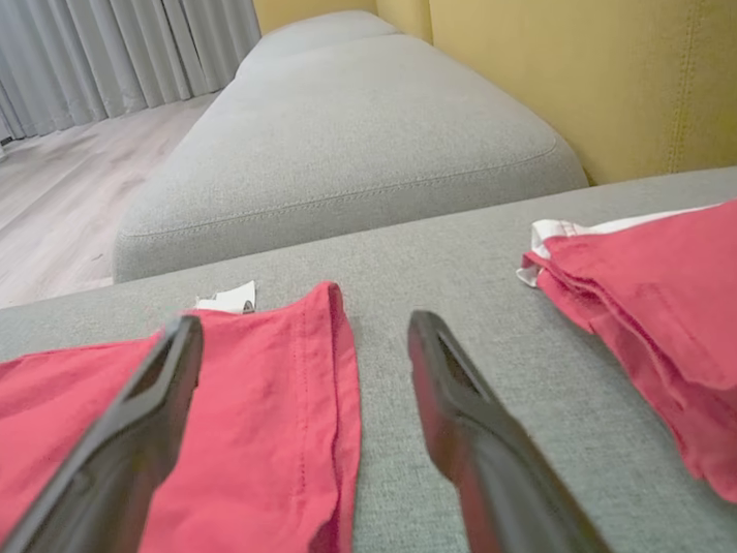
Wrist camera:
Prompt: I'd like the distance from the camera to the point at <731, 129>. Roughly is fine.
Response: 48 cm

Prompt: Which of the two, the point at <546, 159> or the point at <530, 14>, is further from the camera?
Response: the point at <530, 14>

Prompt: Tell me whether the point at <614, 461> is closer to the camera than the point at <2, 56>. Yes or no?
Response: yes

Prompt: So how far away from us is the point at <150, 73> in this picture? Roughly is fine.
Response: 333 cm

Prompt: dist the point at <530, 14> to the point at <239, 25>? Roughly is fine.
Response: 304 cm

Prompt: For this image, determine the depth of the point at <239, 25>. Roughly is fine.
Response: 326 cm

